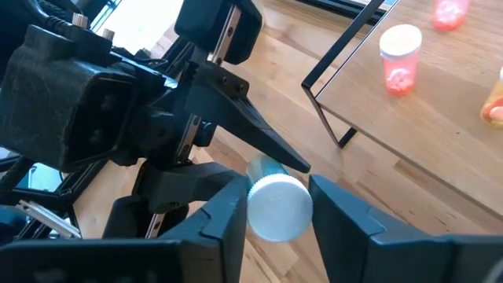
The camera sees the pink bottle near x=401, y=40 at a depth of 7 inches.
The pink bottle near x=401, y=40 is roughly 1 inch across.
